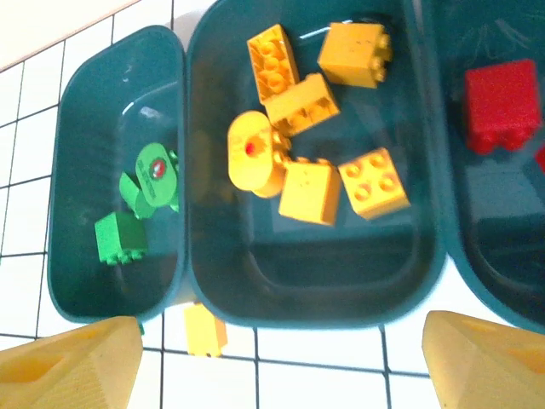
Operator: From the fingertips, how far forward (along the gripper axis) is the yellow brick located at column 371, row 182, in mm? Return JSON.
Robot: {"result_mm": 125}
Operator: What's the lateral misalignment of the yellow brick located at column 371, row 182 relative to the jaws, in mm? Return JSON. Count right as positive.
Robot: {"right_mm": 59}
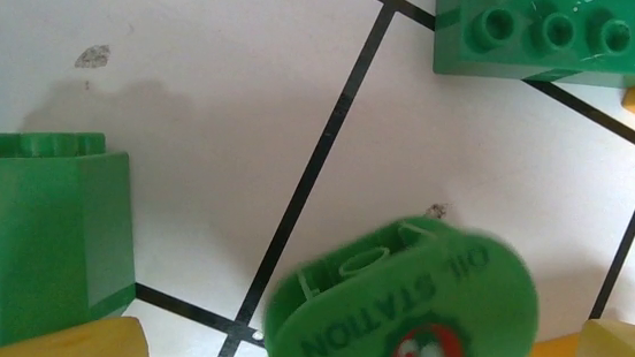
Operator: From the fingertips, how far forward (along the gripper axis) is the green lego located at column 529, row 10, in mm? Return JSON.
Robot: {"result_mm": 51}
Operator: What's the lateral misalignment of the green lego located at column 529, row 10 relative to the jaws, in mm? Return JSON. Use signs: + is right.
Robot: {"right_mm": 42}
